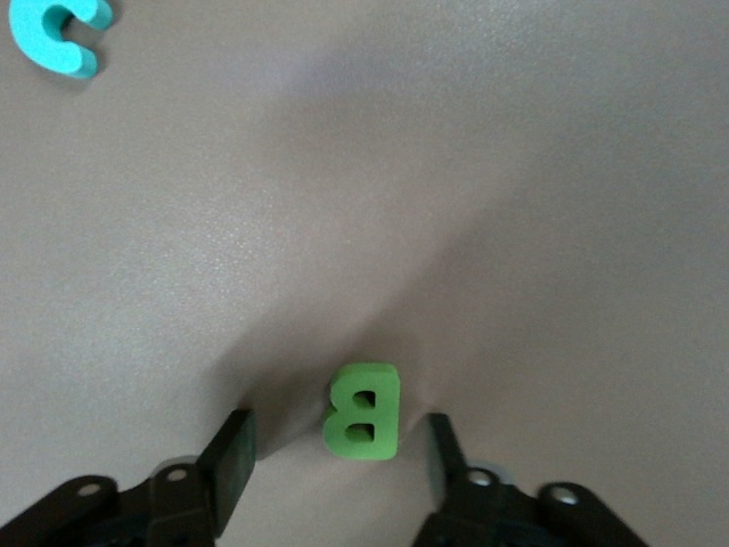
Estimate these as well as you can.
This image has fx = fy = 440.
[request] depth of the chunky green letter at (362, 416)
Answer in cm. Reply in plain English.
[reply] The camera is separated from the chunky green letter at (362, 416) by 14.3 cm.
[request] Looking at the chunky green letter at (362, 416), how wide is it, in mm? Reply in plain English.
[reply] The real width of the chunky green letter at (362, 416) is roughly 22 mm.
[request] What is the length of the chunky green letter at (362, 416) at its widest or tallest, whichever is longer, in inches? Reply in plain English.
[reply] The physical length of the chunky green letter at (362, 416) comes to roughly 1.3 in.
